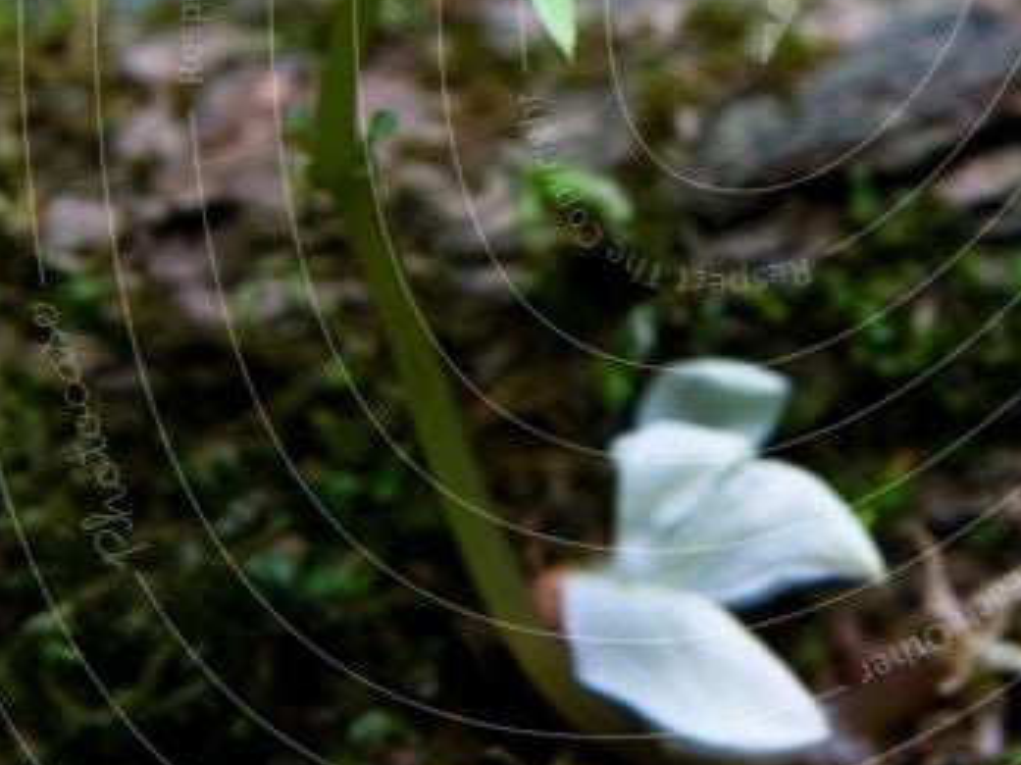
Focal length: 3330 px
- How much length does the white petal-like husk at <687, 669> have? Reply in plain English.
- In real life, the white petal-like husk at <687, 669> is about 1.6 centimetres long.
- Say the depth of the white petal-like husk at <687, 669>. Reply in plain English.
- The distance between the camera and the white petal-like husk at <687, 669> comes out to 18.1 centimetres.
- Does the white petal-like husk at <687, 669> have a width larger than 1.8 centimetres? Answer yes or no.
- No
